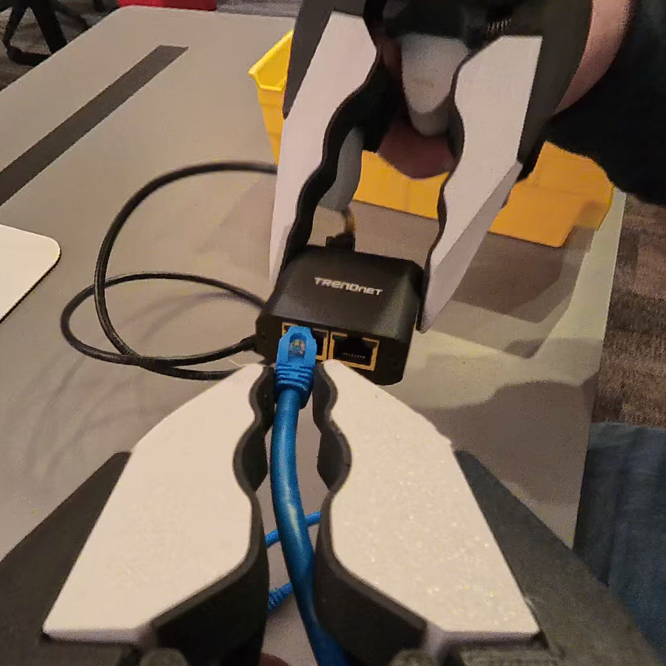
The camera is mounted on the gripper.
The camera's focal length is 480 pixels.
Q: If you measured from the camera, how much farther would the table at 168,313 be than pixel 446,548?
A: 12.6 in
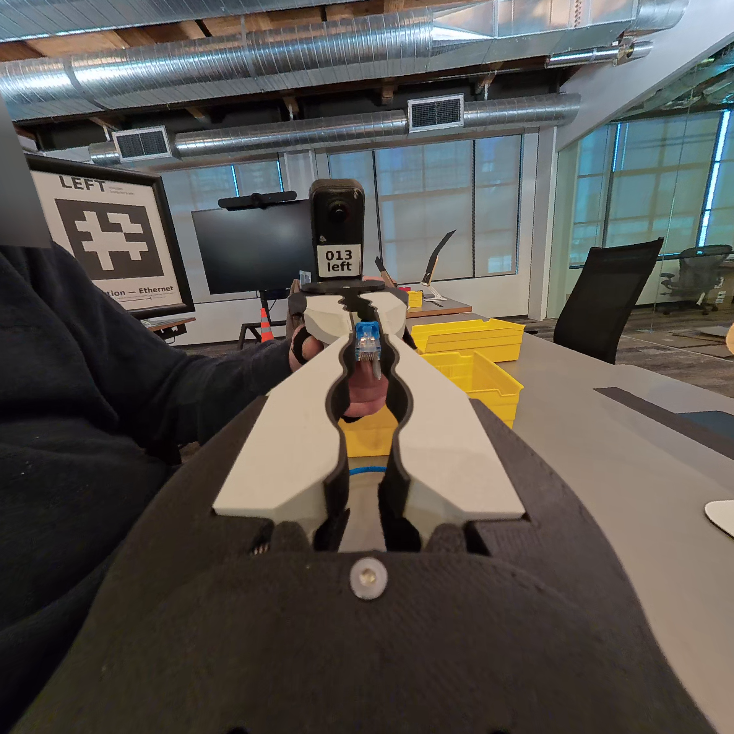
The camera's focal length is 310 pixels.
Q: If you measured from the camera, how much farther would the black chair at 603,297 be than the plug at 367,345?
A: 41.8 in
